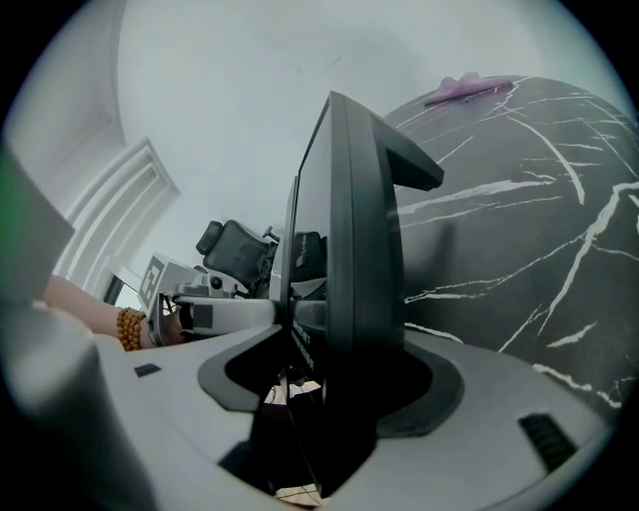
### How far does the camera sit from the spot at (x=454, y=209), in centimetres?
11.1 centimeters

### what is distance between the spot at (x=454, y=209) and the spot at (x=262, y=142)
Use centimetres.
89.5 centimeters

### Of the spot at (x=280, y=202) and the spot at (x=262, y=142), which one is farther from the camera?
the spot at (x=280, y=202)

